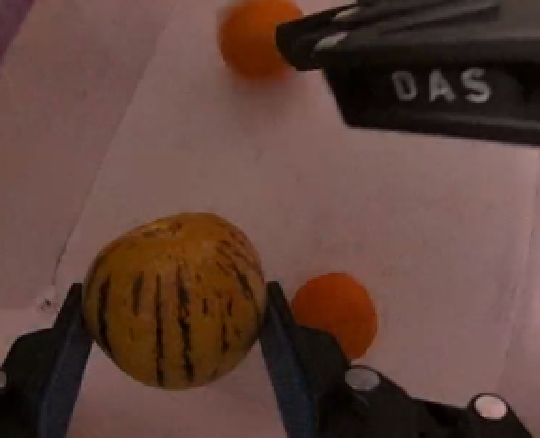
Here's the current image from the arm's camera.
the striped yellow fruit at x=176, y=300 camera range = 9 cm
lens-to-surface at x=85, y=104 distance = 17 cm
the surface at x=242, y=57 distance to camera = 21 cm
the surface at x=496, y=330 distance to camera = 22 cm
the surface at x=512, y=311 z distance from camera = 23 cm
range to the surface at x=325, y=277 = 21 cm
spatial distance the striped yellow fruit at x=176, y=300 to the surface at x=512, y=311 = 21 cm
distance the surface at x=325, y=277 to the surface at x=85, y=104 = 13 cm
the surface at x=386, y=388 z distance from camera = 8 cm
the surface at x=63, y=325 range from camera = 9 cm
